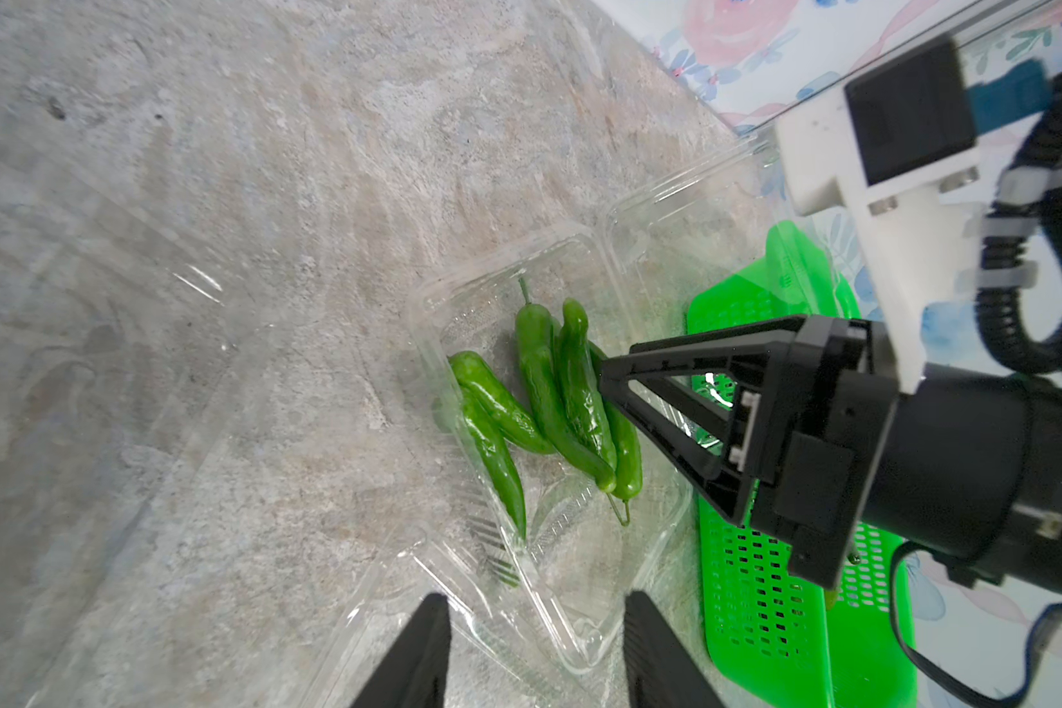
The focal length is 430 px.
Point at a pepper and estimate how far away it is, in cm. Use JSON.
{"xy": [468, 364], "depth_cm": 20.9}
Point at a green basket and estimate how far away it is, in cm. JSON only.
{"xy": [815, 659], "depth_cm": 26.2}
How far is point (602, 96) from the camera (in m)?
0.378
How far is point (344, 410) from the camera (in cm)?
18.9
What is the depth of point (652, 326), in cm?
37.2
